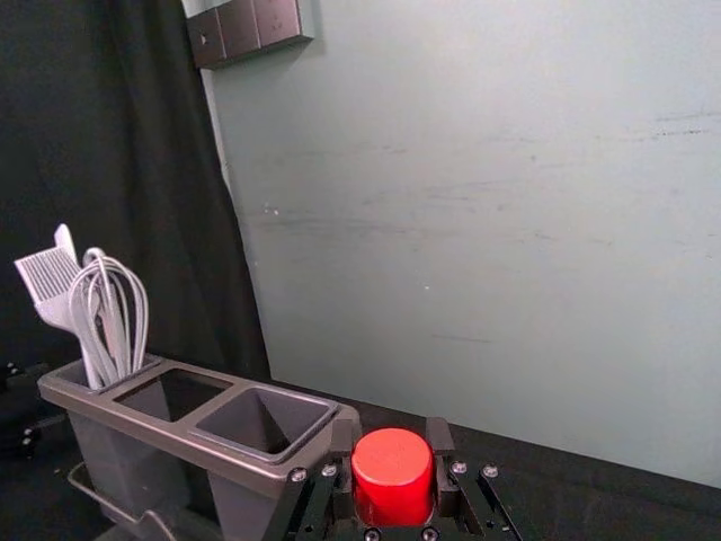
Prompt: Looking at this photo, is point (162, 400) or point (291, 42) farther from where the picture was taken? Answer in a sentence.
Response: Comparing point (162, 400) with point (291, 42), the object at greater depth is point (291, 42).

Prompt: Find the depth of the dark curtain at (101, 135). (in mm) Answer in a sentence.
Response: The dark curtain at (101, 135) appears at a camera distance of 778 mm.

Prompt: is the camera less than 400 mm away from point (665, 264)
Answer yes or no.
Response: no

